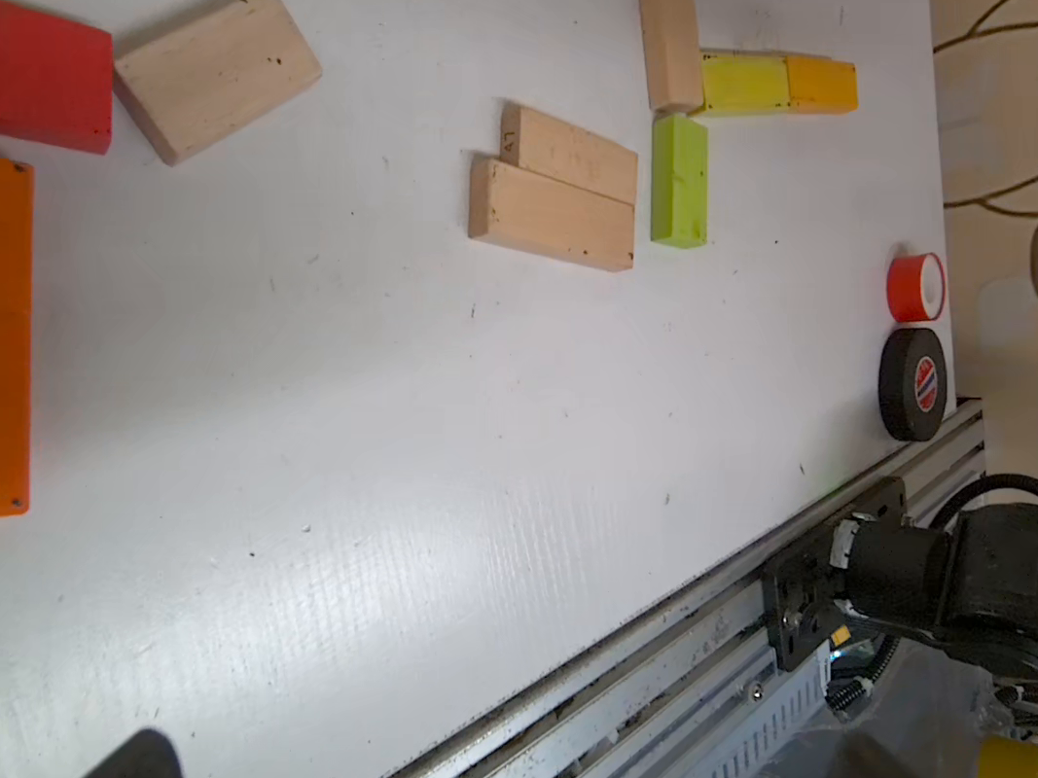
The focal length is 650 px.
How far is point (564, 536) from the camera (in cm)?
30.9
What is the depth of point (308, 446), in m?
0.232
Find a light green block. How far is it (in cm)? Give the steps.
Pixel: (678, 187)
Edge pixels: (679, 246), (680, 115)
Apparent size = √((680 − 679)² + (246 − 115)²) = 131 px
Physical size ≈ 6.4 cm
Distance = focal length × physical size ÷ apparent size = 650 × 6.4 ÷ 131 = 31.8 cm
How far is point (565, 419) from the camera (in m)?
0.308
